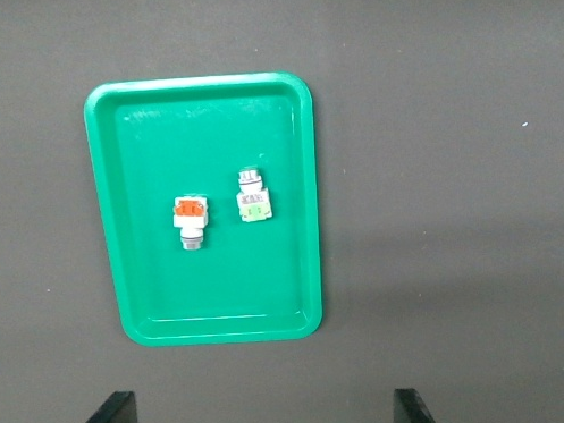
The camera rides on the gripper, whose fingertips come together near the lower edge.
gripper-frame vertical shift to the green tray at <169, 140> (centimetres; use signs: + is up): 16.8
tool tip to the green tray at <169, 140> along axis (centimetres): 39.0
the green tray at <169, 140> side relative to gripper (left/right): left
